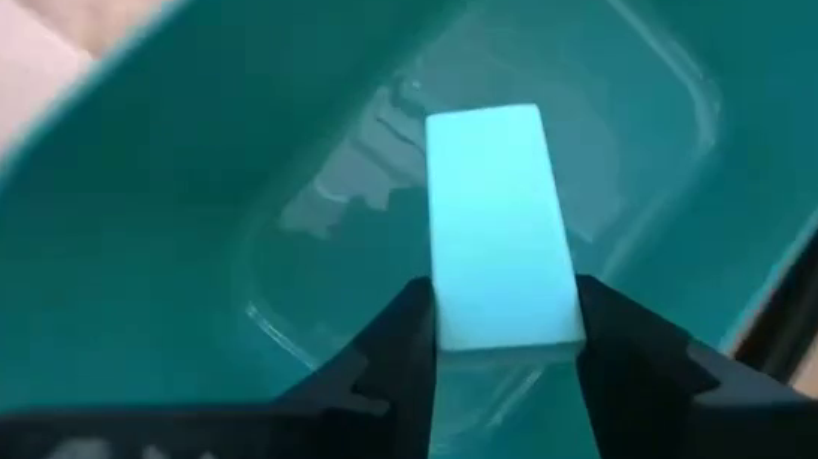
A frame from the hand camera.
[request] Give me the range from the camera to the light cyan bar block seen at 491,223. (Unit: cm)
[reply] 10.5 cm
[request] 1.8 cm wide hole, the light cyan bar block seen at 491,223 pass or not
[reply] No
